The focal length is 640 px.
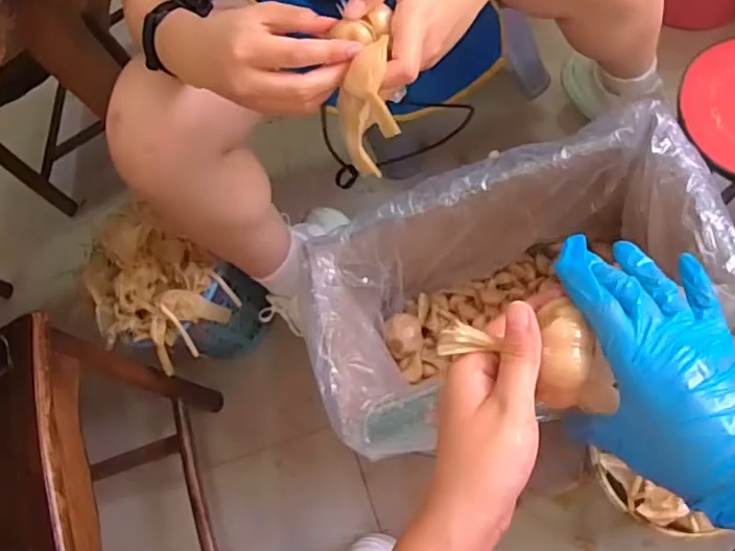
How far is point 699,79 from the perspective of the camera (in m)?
0.69

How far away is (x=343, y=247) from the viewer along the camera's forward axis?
2.317 feet

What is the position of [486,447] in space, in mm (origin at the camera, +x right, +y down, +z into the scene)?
(56, 86, 307)

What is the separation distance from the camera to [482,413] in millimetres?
315

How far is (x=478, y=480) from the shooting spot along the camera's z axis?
0.992 ft

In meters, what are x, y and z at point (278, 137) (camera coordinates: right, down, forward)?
(-0.161, -0.233, 1.091)

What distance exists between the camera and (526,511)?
80.2 centimetres

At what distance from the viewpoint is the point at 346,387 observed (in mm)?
657

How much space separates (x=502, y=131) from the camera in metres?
1.07

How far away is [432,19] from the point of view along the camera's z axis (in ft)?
1.29

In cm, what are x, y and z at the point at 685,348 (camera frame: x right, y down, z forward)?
(16.1, 4.0, 29.9)

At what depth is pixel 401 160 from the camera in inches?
42.42

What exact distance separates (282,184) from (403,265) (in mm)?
422
